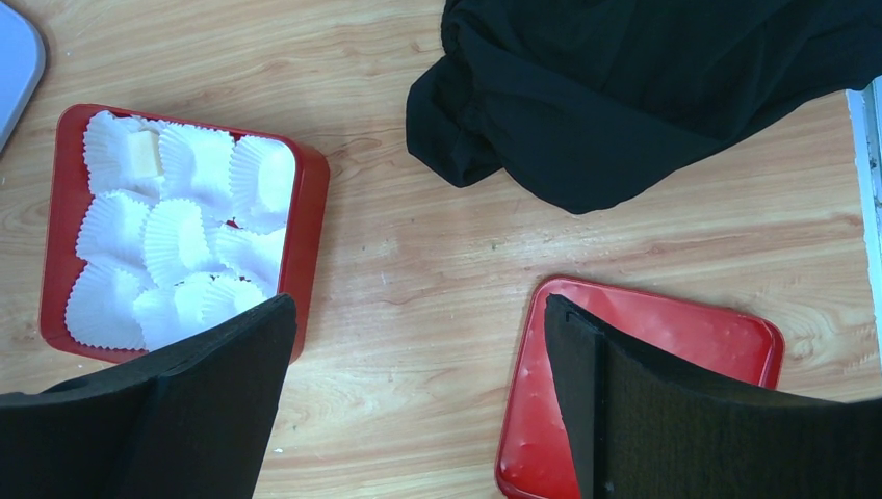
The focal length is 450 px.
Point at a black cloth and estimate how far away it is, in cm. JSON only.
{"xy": [582, 94], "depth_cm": 26.2}
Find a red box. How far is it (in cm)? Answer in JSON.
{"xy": [72, 197], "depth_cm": 34.0}
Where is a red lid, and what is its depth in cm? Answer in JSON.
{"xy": [730, 342], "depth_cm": 33.9}
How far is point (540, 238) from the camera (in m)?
0.35
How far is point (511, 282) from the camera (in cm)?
35.3
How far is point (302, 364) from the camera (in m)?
0.38
